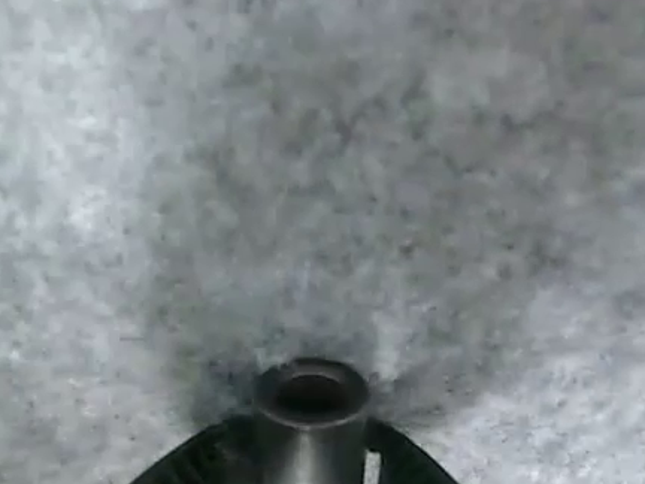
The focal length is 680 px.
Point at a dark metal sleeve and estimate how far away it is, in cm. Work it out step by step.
Position in the image: (311, 399)
Endpoints: (259, 465), (362, 472)
Size in pixels = √((362 − 259)² + (472 − 465)²) = 103 px
Physical size ≈ 1.8 cm
Depth = focal length × physical size / size in pixels = 680 × 1.8 / 103 = 11.9 cm
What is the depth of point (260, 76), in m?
0.099
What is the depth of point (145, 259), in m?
0.114
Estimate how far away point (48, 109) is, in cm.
10.1
